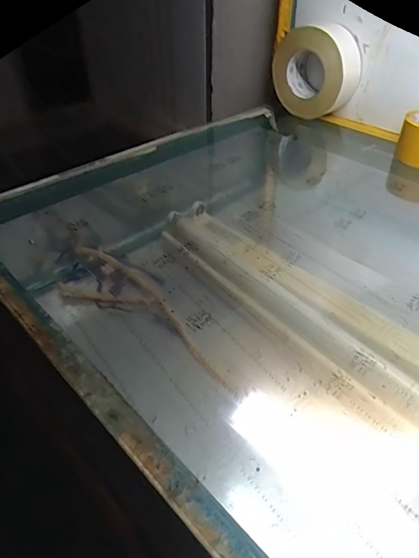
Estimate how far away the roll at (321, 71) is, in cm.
70.8
